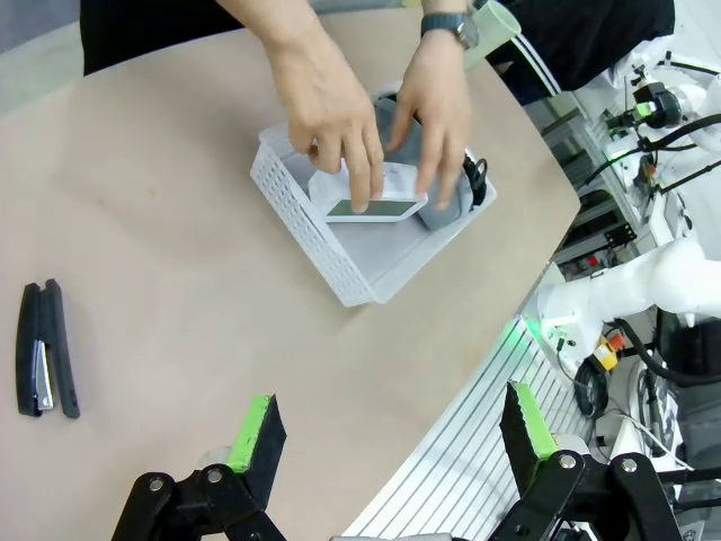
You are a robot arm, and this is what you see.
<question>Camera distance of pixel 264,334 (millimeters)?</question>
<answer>~408 mm</answer>
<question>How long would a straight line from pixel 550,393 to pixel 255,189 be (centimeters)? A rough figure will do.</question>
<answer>~76 cm</answer>
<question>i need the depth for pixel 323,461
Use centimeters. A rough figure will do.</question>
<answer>~40 cm</answer>
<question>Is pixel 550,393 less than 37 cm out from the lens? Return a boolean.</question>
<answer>false</answer>
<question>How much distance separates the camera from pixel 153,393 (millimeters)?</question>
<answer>~334 mm</answer>
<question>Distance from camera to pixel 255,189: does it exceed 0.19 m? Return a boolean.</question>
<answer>true</answer>
